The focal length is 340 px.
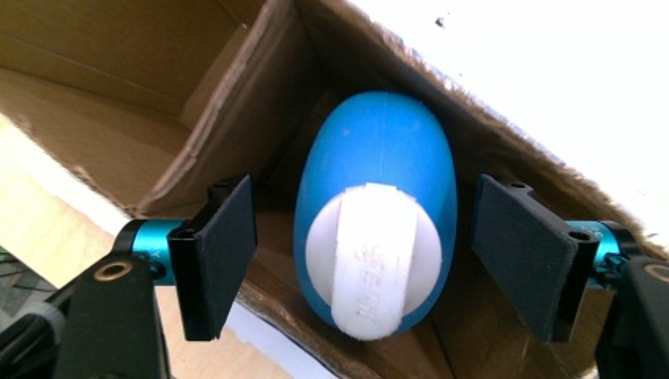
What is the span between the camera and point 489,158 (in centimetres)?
11.8

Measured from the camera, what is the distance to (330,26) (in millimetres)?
123

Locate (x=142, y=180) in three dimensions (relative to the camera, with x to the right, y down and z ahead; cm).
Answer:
(-8.1, -0.4, 14.4)

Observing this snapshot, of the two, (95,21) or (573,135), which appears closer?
(95,21)

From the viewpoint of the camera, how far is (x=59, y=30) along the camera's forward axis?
0.156 meters

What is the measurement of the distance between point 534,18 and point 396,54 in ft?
0.699

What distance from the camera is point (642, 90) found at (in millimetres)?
248

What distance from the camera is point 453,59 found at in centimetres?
26.1

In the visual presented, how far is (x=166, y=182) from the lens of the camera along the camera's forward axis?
115 millimetres

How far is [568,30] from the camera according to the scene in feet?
0.822

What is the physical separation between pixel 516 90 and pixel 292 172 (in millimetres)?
182

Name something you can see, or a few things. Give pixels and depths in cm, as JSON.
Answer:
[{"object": "box", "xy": [158, 101], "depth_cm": 24.8}]

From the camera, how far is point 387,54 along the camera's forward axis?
0.366 ft

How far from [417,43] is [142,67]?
0.636ft

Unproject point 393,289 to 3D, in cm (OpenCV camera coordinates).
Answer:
(1.1, 1.8, 6.3)

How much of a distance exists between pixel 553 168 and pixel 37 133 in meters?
0.172

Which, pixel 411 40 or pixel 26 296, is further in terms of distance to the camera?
pixel 26 296

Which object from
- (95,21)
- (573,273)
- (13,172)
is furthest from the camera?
(13,172)
